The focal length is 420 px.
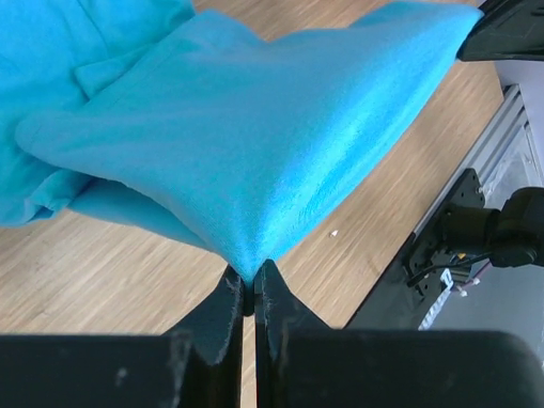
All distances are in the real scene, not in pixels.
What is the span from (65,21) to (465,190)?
53.2 centimetres

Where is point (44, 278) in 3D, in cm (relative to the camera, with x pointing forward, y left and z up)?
(27.4, 15.2, -5.0)

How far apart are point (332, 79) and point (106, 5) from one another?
7.40 inches

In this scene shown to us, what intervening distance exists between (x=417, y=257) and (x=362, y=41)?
0.384 meters

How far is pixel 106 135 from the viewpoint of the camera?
0.218 metres

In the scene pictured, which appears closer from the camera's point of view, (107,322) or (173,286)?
(107,322)

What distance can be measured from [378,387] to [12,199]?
0.267 meters

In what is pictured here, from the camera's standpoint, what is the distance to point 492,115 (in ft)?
2.172

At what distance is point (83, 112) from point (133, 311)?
149 mm

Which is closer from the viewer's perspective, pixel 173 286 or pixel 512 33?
pixel 512 33

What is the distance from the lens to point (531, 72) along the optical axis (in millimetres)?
684

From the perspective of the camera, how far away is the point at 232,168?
162mm

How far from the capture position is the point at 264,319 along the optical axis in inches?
3.51

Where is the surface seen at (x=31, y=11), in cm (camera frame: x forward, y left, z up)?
(25.5, 14.8, 11.9)

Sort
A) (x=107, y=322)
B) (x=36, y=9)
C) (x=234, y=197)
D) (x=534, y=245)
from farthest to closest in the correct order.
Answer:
(x=534, y=245), (x=107, y=322), (x=36, y=9), (x=234, y=197)

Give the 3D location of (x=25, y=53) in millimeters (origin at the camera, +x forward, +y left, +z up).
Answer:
(254, 152, 92)

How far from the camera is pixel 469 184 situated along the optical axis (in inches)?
23.77

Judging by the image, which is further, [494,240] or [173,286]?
[494,240]

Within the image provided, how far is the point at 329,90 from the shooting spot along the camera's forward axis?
181mm

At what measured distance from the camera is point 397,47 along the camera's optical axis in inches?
7.62

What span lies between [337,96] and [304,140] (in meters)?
0.028

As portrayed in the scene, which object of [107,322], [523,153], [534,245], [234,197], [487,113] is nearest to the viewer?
[234,197]

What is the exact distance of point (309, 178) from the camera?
0.157m
